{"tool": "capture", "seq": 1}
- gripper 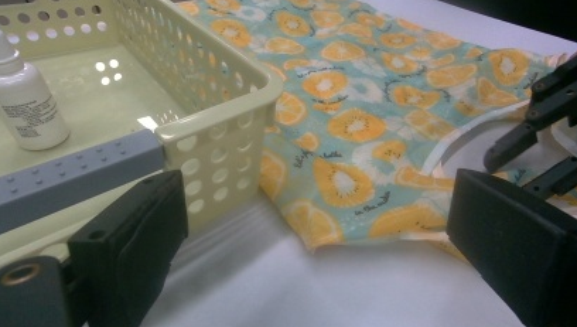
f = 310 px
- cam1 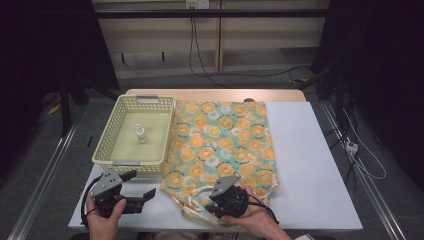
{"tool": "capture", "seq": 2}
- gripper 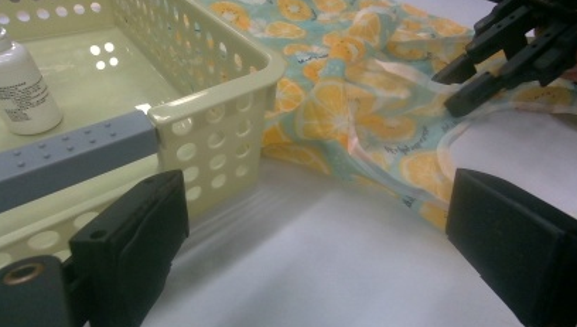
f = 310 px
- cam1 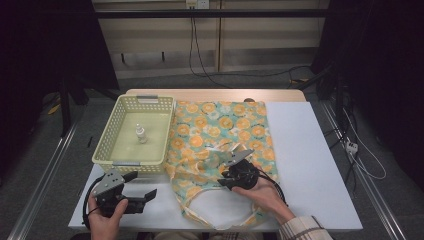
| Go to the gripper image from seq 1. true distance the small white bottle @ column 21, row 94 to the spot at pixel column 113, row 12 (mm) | 170 |
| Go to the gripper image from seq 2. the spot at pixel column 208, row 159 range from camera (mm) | 147 |
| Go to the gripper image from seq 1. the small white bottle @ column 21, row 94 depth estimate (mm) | 185 |
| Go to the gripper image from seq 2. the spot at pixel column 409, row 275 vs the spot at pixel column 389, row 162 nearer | spot at pixel column 409, row 275 |
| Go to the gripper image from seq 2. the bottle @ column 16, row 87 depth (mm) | 181 |
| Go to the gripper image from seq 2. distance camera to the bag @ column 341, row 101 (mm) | 185 |
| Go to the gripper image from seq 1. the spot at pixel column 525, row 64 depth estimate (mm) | 336 |
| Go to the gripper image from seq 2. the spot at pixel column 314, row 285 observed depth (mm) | 156 |
